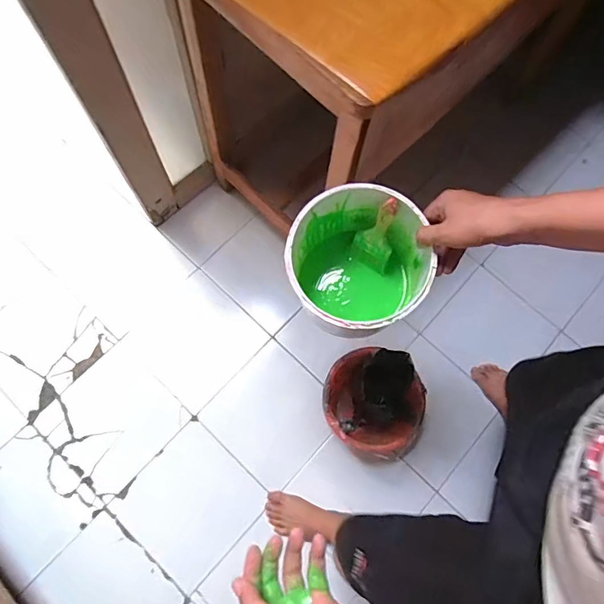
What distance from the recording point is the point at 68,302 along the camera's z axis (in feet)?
4.221

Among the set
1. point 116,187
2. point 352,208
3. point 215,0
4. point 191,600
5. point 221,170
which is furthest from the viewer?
point 116,187

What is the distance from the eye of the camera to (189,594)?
1106mm

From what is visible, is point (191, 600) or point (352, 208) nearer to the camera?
point (352, 208)

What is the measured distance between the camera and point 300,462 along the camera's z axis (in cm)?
120.1

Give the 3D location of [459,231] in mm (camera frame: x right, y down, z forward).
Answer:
(170, -77, 484)

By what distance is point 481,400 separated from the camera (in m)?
1.268

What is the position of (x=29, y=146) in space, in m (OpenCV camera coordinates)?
(-0.879, -0.502, 1.444)

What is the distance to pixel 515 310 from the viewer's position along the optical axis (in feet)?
4.584

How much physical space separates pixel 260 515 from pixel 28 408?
687 millimetres

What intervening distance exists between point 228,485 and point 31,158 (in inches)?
47.03

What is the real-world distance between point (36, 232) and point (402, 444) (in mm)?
1214

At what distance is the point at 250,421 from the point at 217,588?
40.8 centimetres

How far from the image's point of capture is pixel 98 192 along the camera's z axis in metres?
1.407

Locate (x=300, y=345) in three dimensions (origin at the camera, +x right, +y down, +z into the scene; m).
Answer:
(-0.006, 0.123, 1.283)

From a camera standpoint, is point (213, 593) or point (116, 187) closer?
point (213, 593)

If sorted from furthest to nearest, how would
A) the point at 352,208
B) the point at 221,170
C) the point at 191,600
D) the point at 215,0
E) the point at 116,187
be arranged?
the point at 116,187 > the point at 221,170 > the point at 191,600 > the point at 215,0 > the point at 352,208

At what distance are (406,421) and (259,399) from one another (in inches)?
16.24

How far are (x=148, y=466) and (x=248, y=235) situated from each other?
69.1cm

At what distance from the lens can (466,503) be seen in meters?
1.176

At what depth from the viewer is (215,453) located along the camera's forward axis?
119.0 centimetres

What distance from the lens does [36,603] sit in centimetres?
106.9
